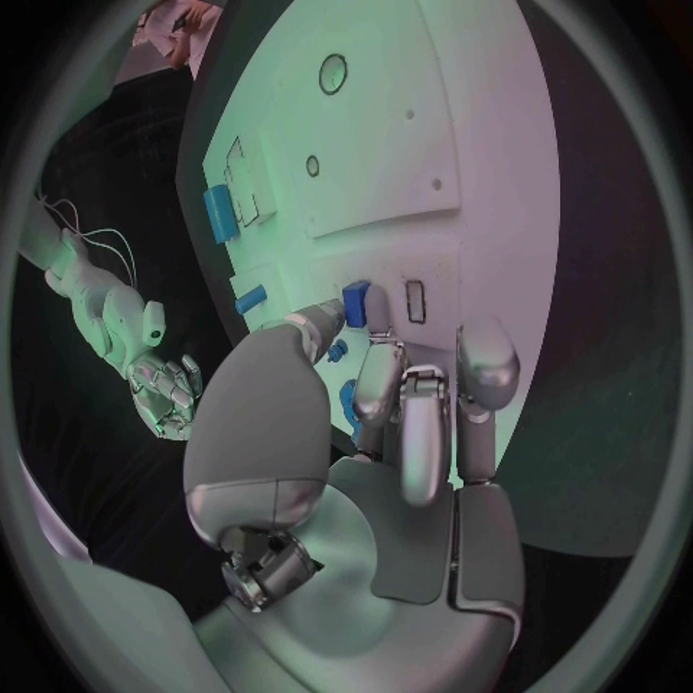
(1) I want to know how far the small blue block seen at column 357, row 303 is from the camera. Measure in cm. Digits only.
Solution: 12.6
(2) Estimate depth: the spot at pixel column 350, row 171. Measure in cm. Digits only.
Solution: 10.1
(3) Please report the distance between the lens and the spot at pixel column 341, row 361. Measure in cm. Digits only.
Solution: 21.3
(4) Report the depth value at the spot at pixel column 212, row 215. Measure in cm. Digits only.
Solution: 18.6
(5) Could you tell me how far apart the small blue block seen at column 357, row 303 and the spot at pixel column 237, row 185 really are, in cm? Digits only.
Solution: 16.3
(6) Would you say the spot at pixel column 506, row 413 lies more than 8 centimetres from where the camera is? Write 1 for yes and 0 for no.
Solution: 1
